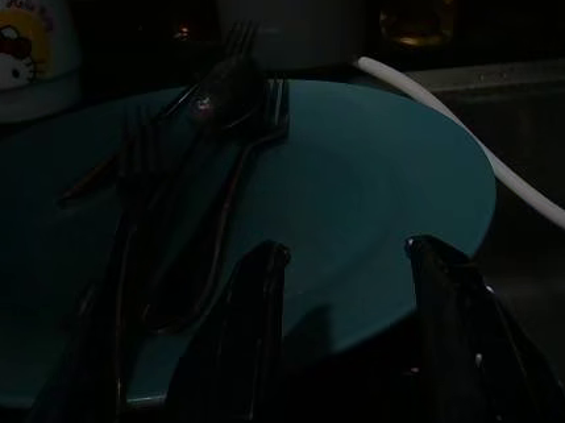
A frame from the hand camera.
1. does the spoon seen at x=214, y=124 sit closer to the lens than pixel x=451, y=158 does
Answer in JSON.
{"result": false}
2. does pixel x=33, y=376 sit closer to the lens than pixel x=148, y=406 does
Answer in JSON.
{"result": false}
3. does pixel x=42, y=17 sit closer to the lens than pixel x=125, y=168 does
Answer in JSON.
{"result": false}
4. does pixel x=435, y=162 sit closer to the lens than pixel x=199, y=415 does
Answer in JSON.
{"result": false}
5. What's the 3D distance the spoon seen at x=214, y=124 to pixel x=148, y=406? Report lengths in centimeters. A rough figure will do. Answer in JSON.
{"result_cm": 17}
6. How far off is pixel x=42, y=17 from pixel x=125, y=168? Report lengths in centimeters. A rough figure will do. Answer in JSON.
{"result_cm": 15}
